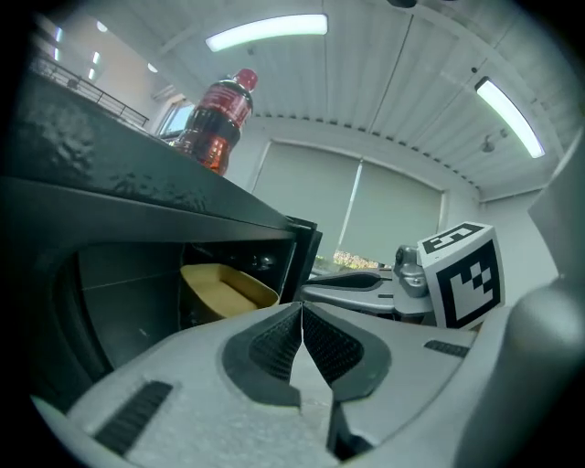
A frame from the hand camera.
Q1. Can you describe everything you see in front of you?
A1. My gripper's dark, ridged fingertips are in the foreground, with a dark unit on the left that has a bottle of reddish-brown drink on top and a tan container in its open compartment. On the right there is another gripper-like device with a black-and-white marker block attached. Behind them are pale blinds or panels under a white ceiling with strip lights.

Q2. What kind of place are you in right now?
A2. I'm indoors, in a large room with a white ribbed ceiling and bright strip lights.

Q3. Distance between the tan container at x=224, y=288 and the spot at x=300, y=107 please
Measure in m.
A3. 2.56 m.

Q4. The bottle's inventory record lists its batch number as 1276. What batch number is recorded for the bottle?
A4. 1276

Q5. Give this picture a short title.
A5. Gripper Beside a Dark Shelf

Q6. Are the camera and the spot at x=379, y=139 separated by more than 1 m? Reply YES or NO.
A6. YES.

